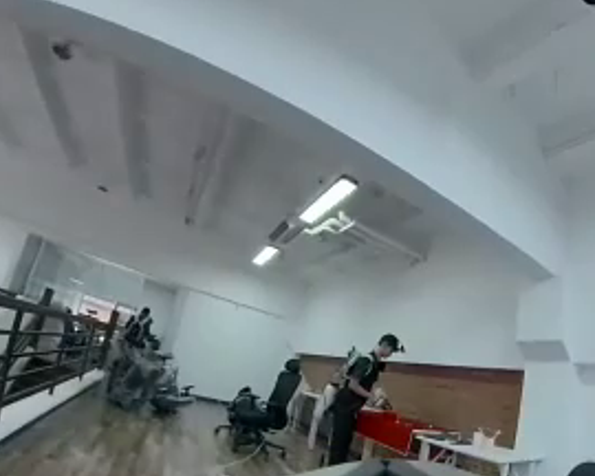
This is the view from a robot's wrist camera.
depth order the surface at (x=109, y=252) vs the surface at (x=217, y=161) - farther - The surface at (x=109, y=252).
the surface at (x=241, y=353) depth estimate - 570 centimeters.
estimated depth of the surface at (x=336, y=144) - 162 centimeters.
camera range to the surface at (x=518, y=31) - 177 centimeters.
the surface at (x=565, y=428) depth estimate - 156 centimeters.
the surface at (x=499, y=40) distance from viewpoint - 191 centimeters.
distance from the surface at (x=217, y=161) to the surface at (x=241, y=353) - 324 centimeters.
